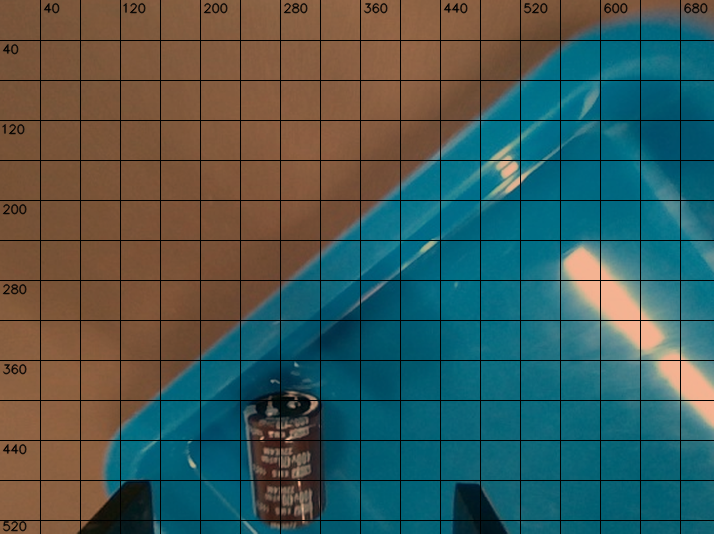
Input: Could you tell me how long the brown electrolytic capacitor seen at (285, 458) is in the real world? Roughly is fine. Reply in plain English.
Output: Measured along its longest side, the brown electrolytic capacitor seen at (285, 458) is about 5 centimeters.
